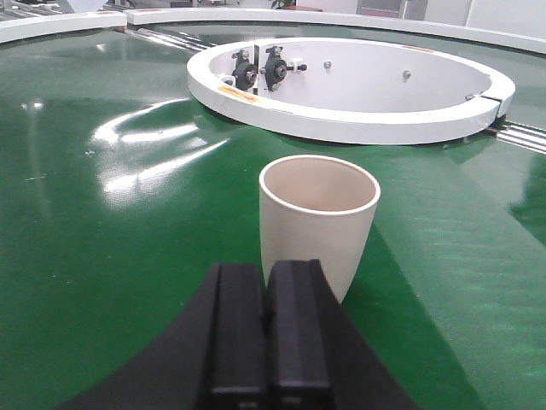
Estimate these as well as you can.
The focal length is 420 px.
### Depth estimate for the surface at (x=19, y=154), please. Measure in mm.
About 505 mm.

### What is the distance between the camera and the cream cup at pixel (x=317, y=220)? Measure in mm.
About 245 mm.

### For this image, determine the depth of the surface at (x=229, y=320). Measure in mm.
About 94 mm.

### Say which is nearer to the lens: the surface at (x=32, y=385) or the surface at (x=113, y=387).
The surface at (x=113, y=387).

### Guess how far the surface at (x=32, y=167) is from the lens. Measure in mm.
About 478 mm.

